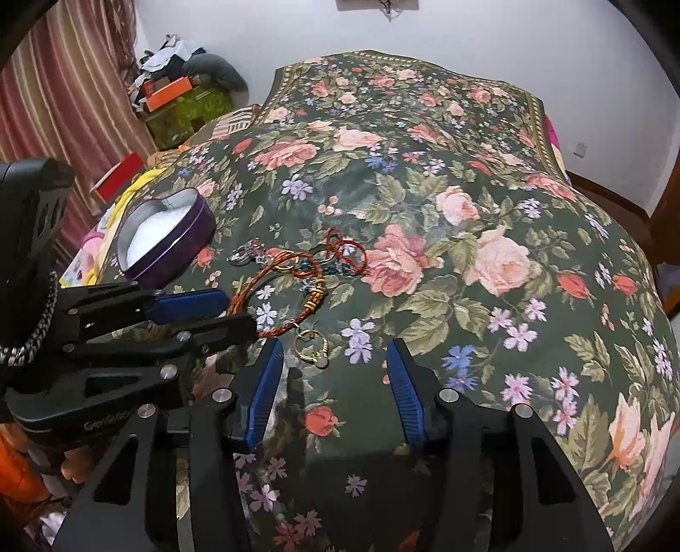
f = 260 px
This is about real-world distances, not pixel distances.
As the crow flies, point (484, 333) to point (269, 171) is 21 centimetres.
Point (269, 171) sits 22 centimetres from the camera.
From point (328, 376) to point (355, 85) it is 67 centimetres.
